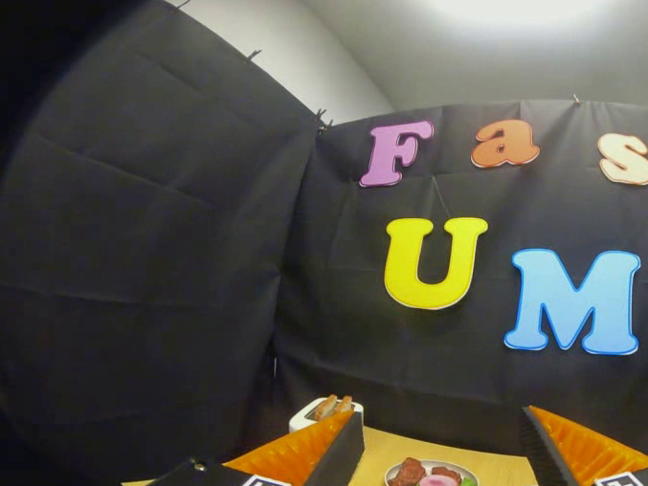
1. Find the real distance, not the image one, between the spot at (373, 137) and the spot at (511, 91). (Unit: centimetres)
My estimate is 146.9 centimetres.
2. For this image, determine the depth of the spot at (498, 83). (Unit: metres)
About 1.809 metres from the camera.
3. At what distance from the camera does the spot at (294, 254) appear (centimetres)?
The depth is 124.5 centimetres.
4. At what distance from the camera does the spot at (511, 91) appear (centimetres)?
181.1 centimetres.
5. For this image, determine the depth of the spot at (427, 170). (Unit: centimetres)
The spot at (427, 170) sits about 105.2 centimetres away.
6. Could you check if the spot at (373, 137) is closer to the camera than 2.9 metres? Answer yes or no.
Yes.
